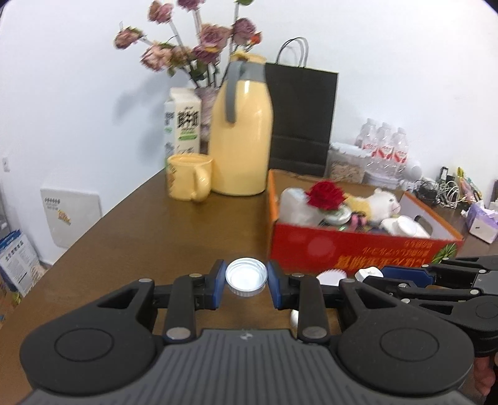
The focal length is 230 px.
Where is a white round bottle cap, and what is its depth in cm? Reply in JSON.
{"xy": [246, 277], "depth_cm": 13.6}
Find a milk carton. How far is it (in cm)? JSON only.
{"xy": [182, 120], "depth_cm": 51.2}
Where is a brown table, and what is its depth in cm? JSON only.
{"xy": [140, 237], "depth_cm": 32.4}
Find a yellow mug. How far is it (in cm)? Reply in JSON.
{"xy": [188, 181], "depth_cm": 43.7}
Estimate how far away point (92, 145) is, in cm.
71.9
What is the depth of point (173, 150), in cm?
53.7
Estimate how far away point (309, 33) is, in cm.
54.5
